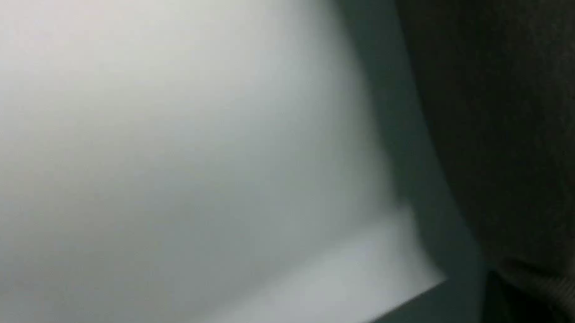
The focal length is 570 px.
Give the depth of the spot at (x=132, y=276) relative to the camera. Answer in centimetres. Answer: Around 10.5 centimetres.
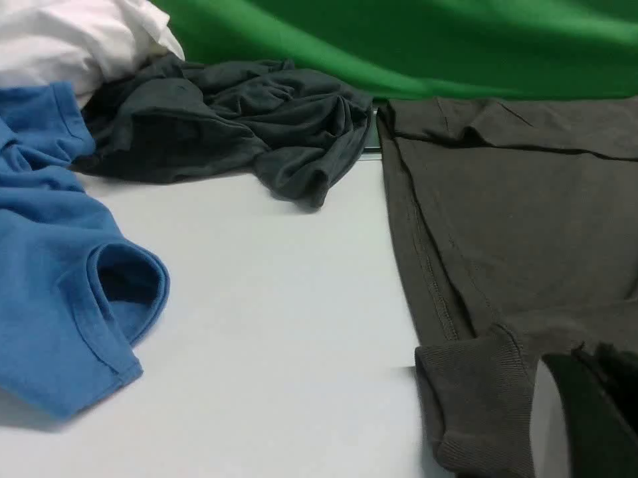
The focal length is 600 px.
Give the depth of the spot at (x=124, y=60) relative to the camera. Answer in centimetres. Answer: Around 53.4 centimetres.
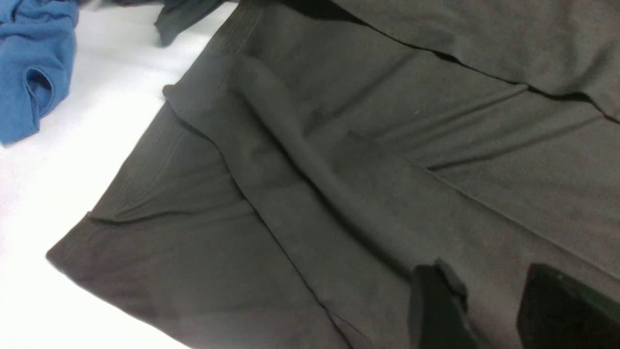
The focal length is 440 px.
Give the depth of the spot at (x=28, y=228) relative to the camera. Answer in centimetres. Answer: Around 49.3 centimetres.
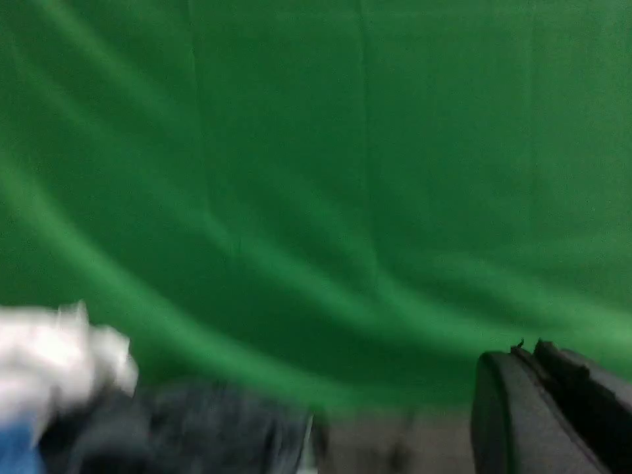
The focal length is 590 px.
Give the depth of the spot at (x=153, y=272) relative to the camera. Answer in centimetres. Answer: Around 51.9 centimetres.
